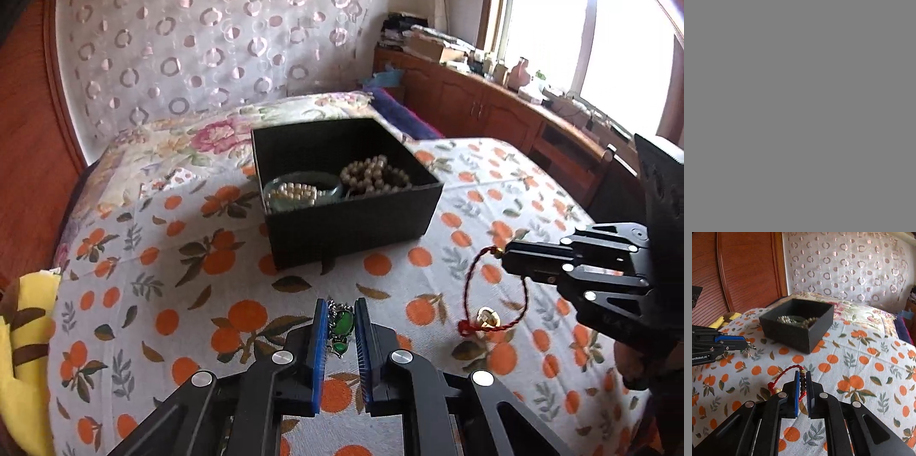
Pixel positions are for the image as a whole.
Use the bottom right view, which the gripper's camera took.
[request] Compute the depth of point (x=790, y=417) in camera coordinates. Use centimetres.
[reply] 6.4 centimeters
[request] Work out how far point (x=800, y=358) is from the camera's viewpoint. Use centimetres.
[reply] 19.1 centimeters
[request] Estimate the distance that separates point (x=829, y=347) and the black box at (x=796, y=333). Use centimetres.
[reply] 7.4 centimeters
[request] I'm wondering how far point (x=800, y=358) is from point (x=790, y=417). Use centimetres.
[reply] 12.9 centimeters
